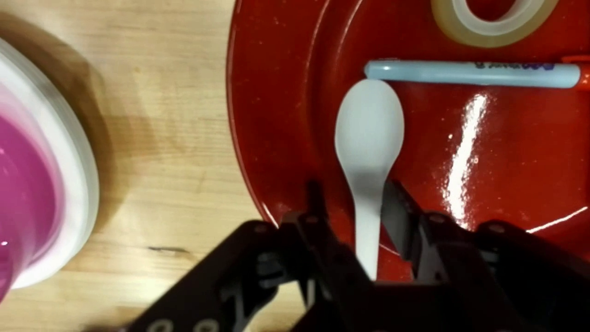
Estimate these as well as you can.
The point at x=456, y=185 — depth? Around 7.0 in
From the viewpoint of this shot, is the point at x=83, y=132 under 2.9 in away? Nope
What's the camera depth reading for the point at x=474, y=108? Around 6.4 in
